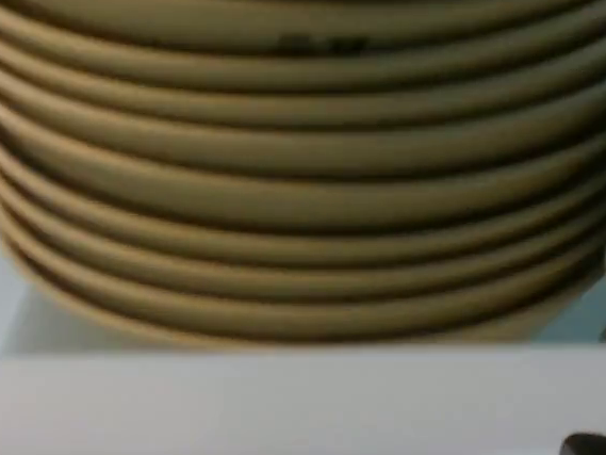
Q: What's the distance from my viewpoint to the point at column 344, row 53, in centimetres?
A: approximately 20.2 cm
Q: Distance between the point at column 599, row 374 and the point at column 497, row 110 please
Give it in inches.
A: approximately 3.5 in
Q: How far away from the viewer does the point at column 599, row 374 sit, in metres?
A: approximately 0.143 m
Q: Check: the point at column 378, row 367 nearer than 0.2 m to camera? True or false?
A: true
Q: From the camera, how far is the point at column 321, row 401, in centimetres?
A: approximately 14.0 cm
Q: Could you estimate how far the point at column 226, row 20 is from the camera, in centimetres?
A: approximately 19.9 cm
